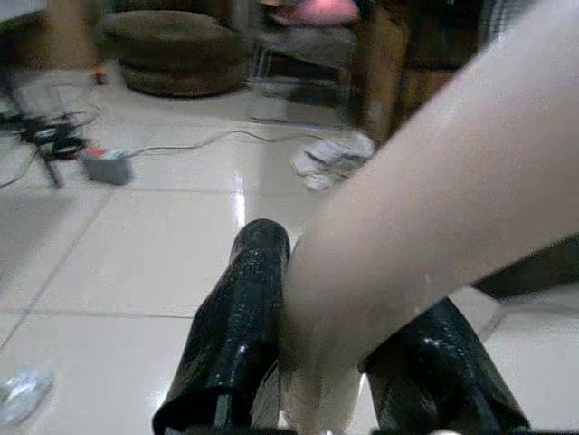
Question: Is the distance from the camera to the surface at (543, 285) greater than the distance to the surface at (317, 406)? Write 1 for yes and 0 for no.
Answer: 1

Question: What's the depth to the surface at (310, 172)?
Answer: around 131.9 cm

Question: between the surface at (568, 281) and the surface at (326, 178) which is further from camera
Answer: the surface at (326, 178)

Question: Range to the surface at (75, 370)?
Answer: around 76.5 cm

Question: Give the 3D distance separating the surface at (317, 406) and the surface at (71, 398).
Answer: around 84.1 cm

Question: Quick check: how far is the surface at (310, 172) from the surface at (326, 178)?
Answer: around 6.2 cm

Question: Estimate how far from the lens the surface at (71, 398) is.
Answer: around 72.2 cm

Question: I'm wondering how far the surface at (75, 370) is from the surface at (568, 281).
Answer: around 117.5 cm

